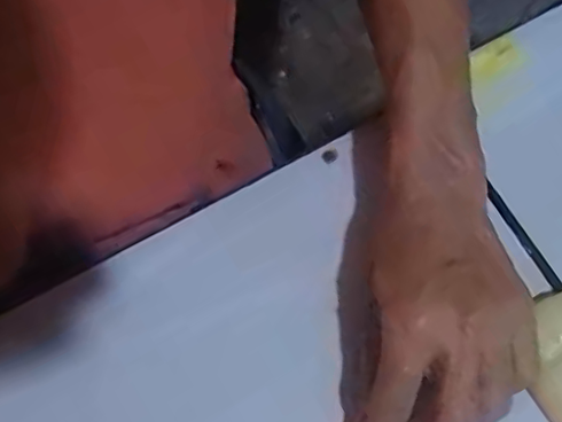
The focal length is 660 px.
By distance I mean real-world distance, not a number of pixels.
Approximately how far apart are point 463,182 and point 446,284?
5.9 cm

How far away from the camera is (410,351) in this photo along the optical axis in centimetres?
28.2

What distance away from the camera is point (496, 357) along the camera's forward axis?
28.7 centimetres

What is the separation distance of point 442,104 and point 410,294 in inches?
4.12

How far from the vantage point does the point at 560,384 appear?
319 millimetres

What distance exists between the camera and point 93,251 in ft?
1.398

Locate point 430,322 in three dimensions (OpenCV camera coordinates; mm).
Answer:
(66, 49, 279)

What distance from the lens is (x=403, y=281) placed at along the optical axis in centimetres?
29.4

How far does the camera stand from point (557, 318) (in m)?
0.330

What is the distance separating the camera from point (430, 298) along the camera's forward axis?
0.282m

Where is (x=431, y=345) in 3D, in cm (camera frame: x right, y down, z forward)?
(6.6, 5.9, 27.9)

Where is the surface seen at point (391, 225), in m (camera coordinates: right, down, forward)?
(0.055, 0.007, 0.318)

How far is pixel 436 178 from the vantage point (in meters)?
0.322

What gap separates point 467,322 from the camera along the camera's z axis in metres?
0.283
